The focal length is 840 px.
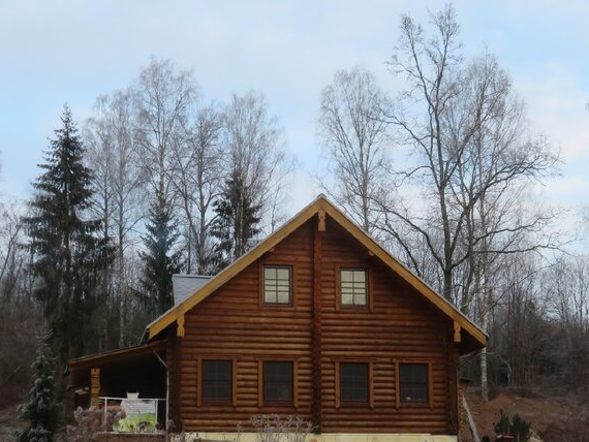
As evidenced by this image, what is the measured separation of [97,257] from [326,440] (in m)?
20.0

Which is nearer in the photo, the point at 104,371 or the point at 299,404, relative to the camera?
the point at 299,404

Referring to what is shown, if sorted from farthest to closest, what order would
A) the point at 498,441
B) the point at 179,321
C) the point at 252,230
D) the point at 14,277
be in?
the point at 14,277
the point at 252,230
the point at 498,441
the point at 179,321

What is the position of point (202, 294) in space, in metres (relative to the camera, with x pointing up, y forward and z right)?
(-2.01, 22.53, -2.50)

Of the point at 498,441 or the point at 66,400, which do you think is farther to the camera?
the point at 66,400

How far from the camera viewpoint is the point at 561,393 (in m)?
44.8

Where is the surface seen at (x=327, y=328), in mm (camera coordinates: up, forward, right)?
(-3099, 23810, 930)

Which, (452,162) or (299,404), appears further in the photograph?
(452,162)

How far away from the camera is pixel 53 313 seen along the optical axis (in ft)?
125

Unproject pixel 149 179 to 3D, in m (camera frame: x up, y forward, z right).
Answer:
(2.09, 42.90, -7.39)

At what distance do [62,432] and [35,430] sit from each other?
580 centimetres

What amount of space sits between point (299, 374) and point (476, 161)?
16334mm

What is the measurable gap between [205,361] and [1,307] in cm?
2971

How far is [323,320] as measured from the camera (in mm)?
23832

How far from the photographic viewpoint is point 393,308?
2434cm

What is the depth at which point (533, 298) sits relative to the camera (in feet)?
170

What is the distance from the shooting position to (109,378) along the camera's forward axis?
2876cm

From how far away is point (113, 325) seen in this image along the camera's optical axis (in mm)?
45644

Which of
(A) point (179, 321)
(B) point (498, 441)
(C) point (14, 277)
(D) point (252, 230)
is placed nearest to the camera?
(A) point (179, 321)

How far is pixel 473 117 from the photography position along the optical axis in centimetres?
3587

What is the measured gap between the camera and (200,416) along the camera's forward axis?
73.8ft

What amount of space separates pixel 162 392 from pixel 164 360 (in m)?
4.74

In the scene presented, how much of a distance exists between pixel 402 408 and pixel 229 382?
16.5 ft
